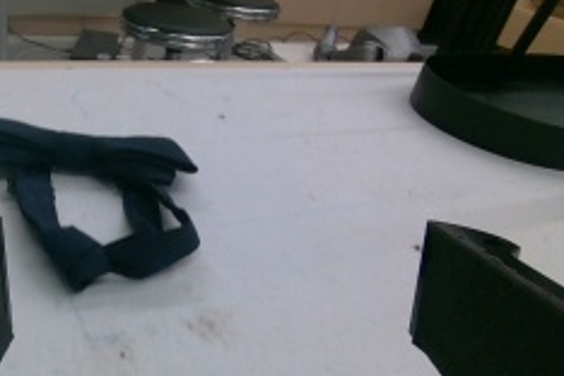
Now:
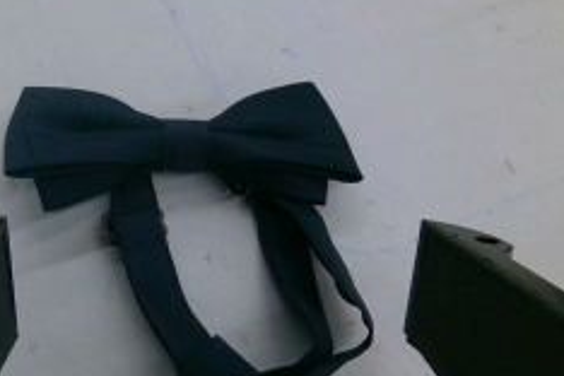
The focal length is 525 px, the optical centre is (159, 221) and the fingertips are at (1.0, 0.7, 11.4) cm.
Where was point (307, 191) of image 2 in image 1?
[159, 175]
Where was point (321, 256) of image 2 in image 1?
[164, 202]
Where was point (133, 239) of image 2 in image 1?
[28, 188]
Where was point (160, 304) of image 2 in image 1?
[40, 217]
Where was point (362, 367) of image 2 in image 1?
[195, 277]
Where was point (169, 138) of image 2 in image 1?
[64, 137]
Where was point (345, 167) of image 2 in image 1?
[186, 161]
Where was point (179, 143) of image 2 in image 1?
[71, 143]
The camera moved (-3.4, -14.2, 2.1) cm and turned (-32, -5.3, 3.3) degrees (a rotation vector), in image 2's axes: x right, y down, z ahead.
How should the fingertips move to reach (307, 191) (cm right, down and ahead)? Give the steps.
Same point in image 1: (159, 175)
Lens distortion: small
Corrected for the turn = (159, 175) rotated by (32, 5.3, -3.3) degrees = (202, -177)
Parallax in y = -177 - 191 = -368 px
Pixels from centre = -177 - 221 = -398 px
Depth = (focal length * move down - pixels from centre * move ahead) / parallax = (525 * (-14.2) - (-398) * 2.1) / (-368) = (-7455 - (-835.8)) / (-368) = -6619.2 / (-368) = 18.0 cm
Right of the camera = (x - centre x) * depth / focal length = (307 - 159) * 18.0 / 525 = 5.1 cm
Down from the camera = (y - centre y) * depth / focal length = (191 - 221) * 18.0 / 525 = -1.0 cm
From the fingertips = (right, down, depth) - fingertips = (5.1, -1.0, 18.0) - (1.0, 0.7, 11.4) = (4.1, -1.7, 6.6) cm
If I closed now, would that point be between the fingertips? no
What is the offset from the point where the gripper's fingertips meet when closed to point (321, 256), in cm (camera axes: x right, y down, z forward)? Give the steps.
Same point in image 1: (164, 202)
Lens distortion: small
Corrected for the turn = (164, 202) rotated by (32, 5.3, -3.3) degrees = (209, -137)
Parallax in y = -137 - 256 = -393 px
Pixels from centre = -137 - 221 = -358 px
Depth = (focal length * move down - pixels from centre * move ahead) / parallax = (525 * (-14.2) - (-358) * 2.1) / (-393) = (-7455 - (-751.8)) / (-393) = -6703.2 / (-393) = 17.1 cm
Right of the camera = (x - centre x) * depth / focal length = (321 - 159) * 17.1 / 525 = 5.3 cm
Down from the camera = (y - centre y) * depth / focal length = (256 - 221) * 17.1 / 525 = 1.1 cm
From the fingertips = (right, down, depth) - fingertips = (5.3, 1.1, 17.1) - (1.0, 0.7, 11.4) = (4.3, 0.4, 5.7) cm
If I closed now, would that point be between the fingertips? no
